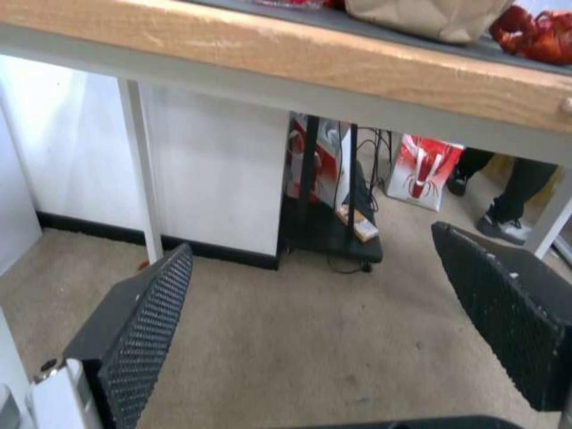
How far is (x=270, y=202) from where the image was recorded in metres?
0.966

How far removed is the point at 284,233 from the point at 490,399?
0.763 m

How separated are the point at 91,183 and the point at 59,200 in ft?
0.495

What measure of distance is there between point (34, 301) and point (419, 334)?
4.022 ft

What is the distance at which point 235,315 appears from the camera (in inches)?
36.28

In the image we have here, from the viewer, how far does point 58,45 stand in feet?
0.630

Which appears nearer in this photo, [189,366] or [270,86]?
[270,86]

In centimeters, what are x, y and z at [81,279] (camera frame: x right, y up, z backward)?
(-67.7, -14.5, -92.9)

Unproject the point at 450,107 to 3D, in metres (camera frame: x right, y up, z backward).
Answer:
(0.099, 0.052, -0.175)

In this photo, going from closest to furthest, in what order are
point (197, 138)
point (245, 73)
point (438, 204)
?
point (245, 73) < point (197, 138) < point (438, 204)

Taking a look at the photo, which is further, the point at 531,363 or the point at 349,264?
the point at 349,264

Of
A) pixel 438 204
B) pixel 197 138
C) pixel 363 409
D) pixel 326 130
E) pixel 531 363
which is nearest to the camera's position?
pixel 531 363

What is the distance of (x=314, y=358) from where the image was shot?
0.859 m

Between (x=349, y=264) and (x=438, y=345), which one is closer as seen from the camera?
(x=438, y=345)

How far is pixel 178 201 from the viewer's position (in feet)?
3.221

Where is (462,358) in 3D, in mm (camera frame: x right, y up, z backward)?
(572, -341, -942)

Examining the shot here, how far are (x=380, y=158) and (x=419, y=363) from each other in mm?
1161

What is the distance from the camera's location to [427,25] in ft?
0.664

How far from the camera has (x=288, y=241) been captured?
1099 millimetres

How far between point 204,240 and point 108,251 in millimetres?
342

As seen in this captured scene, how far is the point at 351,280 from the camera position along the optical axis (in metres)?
1.101

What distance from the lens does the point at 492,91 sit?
16.9cm

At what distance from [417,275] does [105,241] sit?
122.3 cm
